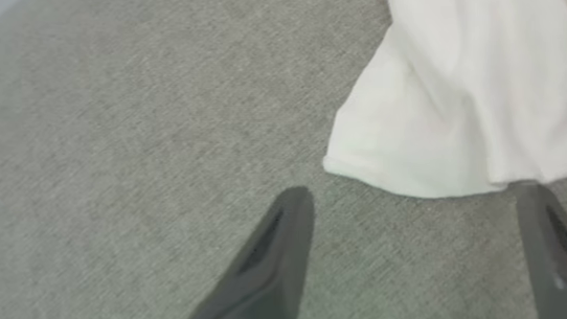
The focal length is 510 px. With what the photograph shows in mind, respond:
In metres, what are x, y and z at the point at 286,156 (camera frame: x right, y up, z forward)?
(0.001, 0.001, 0.179)

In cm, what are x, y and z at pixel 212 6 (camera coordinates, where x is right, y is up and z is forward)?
(-2.9, 6.4, 22.2)

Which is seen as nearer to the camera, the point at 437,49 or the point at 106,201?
the point at 437,49

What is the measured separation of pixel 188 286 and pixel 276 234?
100mm

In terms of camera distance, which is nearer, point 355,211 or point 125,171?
point 355,211

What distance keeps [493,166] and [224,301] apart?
6.9 centimetres

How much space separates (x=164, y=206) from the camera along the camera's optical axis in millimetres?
199

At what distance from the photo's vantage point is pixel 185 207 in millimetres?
194

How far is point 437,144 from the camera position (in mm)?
140

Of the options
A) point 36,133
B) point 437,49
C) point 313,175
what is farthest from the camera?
point 36,133

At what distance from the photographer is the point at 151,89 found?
224 mm

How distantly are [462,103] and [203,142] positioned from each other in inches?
4.19

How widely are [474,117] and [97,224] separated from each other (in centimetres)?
15.1

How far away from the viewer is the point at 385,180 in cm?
15.3

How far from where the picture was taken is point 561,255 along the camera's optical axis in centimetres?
7.6

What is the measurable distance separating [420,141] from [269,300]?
7.9cm

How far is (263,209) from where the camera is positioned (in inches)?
6.95

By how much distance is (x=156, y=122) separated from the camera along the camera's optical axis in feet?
0.709

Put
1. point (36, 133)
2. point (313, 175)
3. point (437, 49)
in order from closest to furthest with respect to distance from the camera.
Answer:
point (437, 49) → point (313, 175) → point (36, 133)

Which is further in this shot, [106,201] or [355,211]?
[106,201]

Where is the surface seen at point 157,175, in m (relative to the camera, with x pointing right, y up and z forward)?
(-0.044, -0.005, 0.206)

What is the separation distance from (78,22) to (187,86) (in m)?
0.088

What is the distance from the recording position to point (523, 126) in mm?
113
